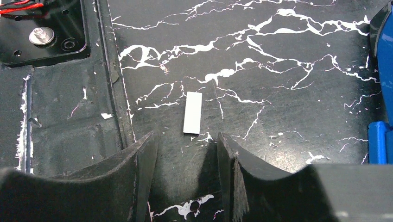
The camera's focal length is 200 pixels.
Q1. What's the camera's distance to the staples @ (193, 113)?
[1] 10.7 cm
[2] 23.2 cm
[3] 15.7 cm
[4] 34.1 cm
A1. [3]

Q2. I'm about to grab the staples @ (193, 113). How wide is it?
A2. 1.2 cm

